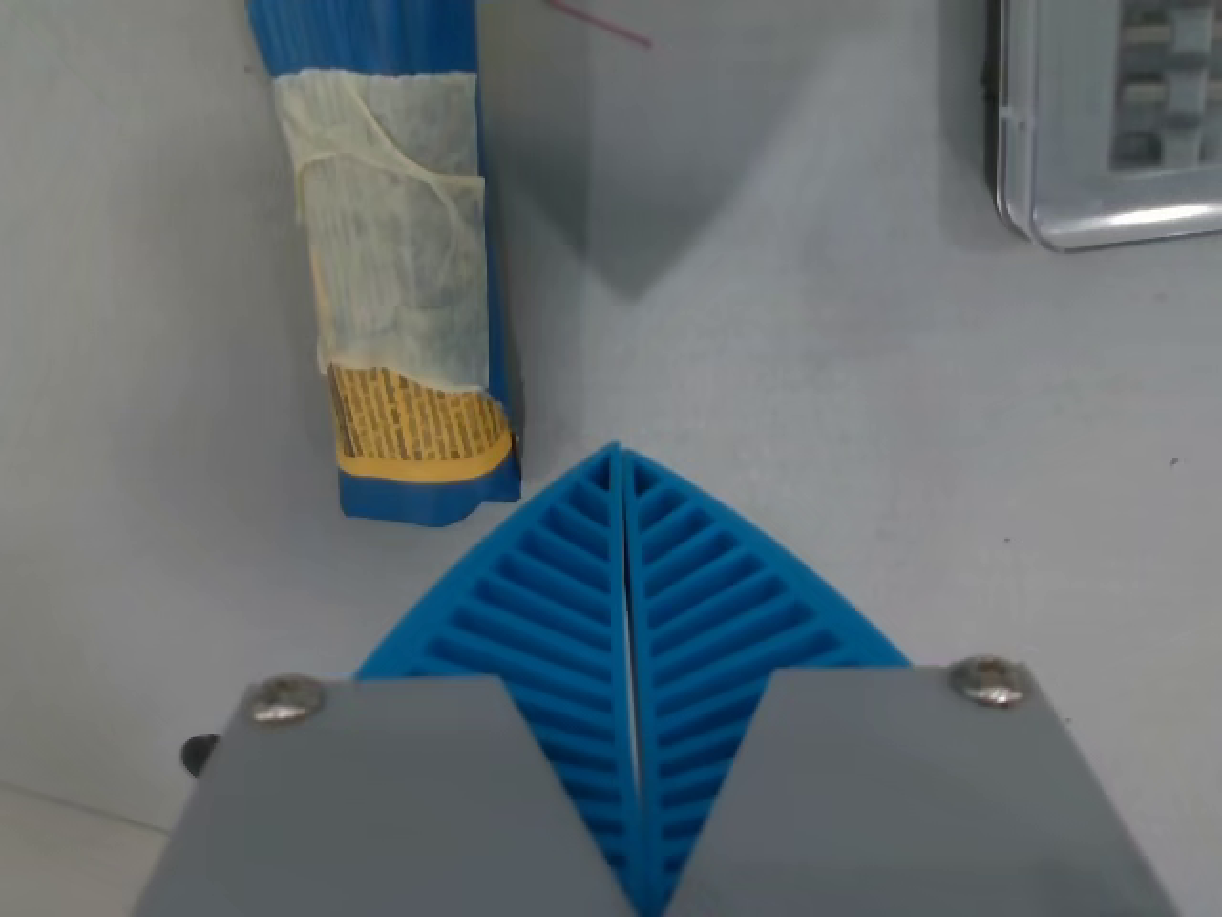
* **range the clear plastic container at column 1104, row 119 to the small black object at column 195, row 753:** 254 mm
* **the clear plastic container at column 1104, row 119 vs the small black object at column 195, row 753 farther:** the small black object
